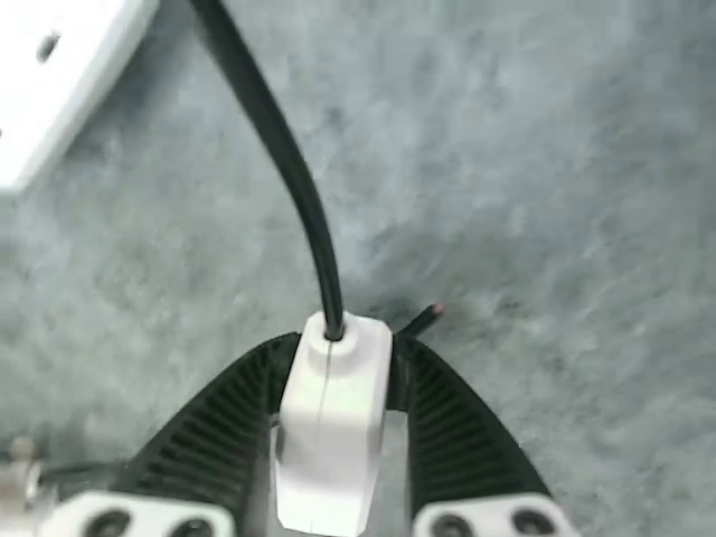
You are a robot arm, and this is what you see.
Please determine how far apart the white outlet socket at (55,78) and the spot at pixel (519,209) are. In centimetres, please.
10.9 cm

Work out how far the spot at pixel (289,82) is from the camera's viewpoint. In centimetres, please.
11.8 cm

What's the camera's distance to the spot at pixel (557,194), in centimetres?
12.6 cm

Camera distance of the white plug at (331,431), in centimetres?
10.3 cm

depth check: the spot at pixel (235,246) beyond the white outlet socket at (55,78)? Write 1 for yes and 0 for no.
1

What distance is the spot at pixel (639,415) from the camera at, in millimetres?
152 mm

